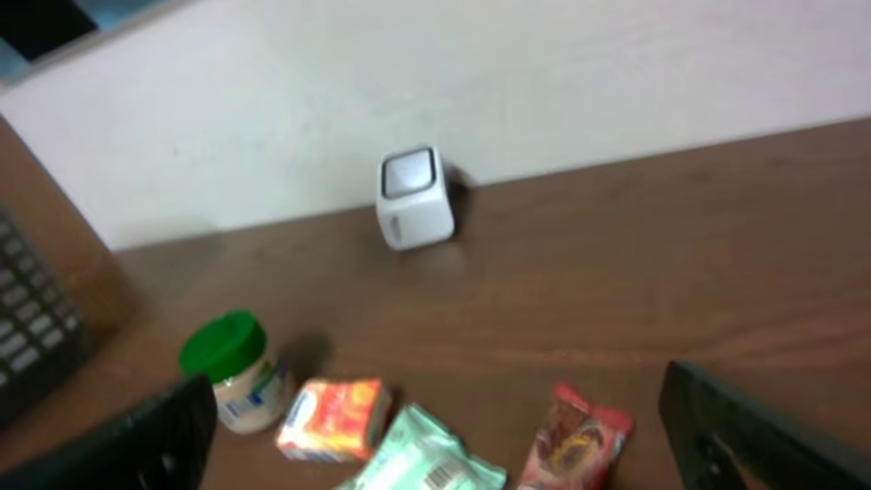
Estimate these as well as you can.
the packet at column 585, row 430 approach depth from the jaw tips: 121 mm
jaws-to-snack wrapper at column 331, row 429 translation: 71 mm to the left, 174 mm down and 153 mm forward
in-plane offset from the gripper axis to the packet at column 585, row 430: 91 mm to the right and 140 mm down
